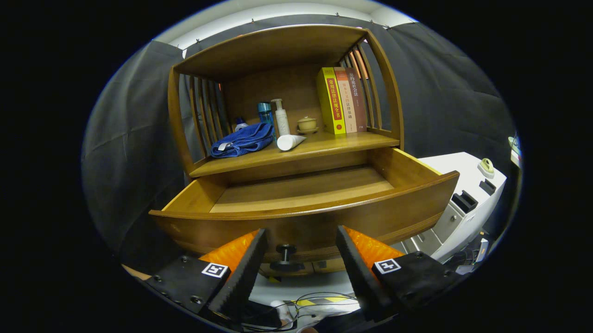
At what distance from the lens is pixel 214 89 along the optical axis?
1.509 ft

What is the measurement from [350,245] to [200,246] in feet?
0.690

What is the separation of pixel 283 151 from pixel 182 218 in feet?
0.876

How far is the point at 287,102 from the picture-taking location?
1.942ft

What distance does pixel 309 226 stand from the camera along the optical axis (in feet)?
0.474

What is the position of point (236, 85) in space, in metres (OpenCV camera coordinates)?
(-0.301, -0.472, 0.551)

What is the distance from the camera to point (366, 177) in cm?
39.7

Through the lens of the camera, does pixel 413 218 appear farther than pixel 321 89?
No

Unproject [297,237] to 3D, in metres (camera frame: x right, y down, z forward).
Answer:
(-0.004, 0.081, 0.150)

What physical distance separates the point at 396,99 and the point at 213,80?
680 mm

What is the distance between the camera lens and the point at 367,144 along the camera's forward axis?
30.1 cm

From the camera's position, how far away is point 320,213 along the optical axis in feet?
0.455

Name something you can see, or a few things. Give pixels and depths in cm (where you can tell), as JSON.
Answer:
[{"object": "white tube", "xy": [289, 142], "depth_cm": 33.5}, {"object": "white pump bottle", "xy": [280, 117], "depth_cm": 56.9}, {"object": "little lidded cup", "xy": [306, 124], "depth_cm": 53.9}, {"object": "countertop", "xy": [333, 143]}, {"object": "small dark knob", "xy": [286, 257]}, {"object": "wooden cabinet", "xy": [389, 92], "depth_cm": 26.4}]

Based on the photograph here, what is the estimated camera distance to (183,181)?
0.856m

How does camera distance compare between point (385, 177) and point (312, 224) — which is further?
point (385, 177)

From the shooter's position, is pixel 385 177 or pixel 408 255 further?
pixel 385 177

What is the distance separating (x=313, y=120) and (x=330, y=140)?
7.65 inches

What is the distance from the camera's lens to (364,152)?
0.462 metres
